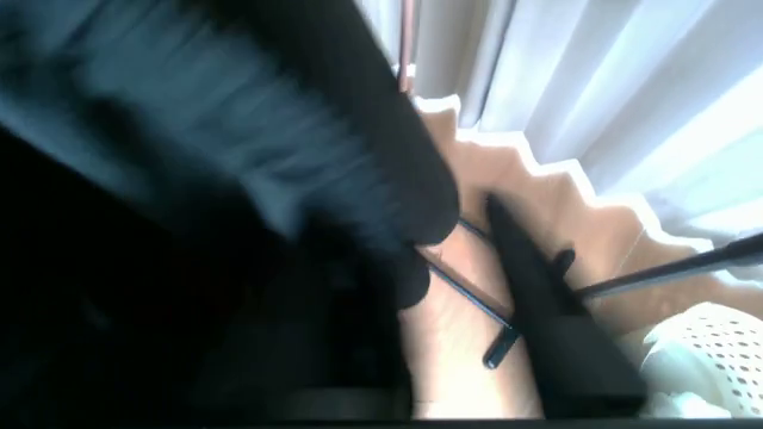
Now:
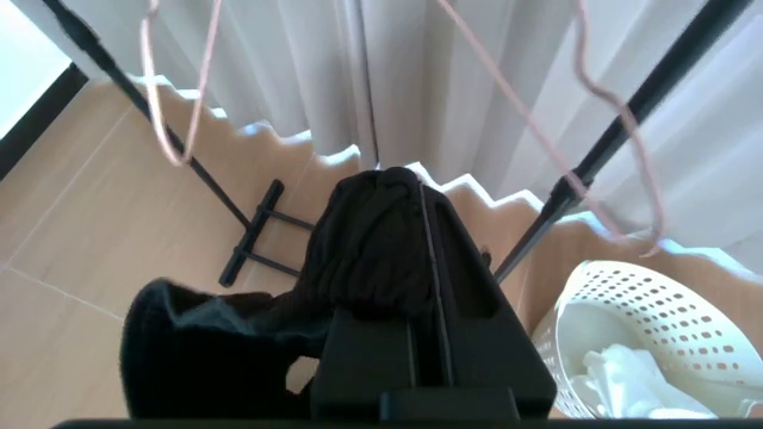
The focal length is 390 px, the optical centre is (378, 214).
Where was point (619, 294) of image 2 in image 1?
[719, 345]
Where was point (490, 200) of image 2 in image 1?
[590, 199]
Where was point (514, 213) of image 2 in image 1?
[614, 218]
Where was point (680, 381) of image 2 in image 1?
out of view
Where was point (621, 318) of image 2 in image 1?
[708, 368]
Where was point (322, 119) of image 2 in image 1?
[432, 61]
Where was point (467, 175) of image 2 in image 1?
[574, 161]
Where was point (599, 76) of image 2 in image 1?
out of view
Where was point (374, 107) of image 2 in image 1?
[500, 61]
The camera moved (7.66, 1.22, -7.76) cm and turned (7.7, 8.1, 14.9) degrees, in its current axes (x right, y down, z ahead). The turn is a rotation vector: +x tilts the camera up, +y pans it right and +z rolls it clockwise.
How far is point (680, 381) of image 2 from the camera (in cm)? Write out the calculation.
Same point in image 1: out of view, so can't triangulate
Estimated depth: about 95.5 cm
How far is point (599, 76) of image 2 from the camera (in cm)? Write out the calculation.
Same point in image 1: out of view, so can't triangulate
Estimated depth: about 82.0 cm
